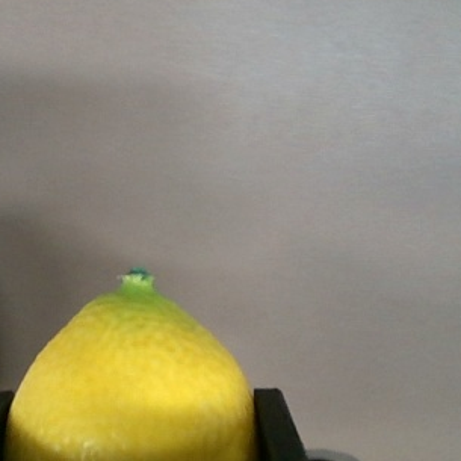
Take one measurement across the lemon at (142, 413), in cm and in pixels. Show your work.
True size ≈ 5.5 cm
Endpoints: (9, 413), (253, 413)
Size in the image = 253 - 9 = 244 px
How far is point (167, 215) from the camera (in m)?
0.265
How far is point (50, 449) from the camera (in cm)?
11.6
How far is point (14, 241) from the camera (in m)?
0.265
